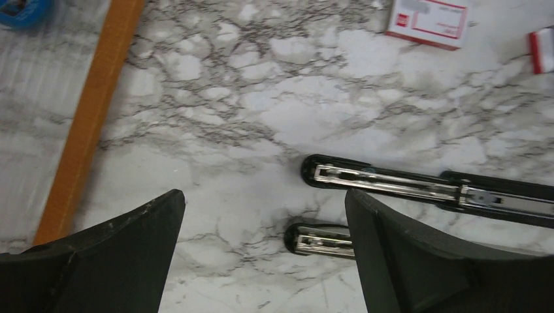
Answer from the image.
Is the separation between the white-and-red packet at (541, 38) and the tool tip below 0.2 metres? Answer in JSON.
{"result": false}
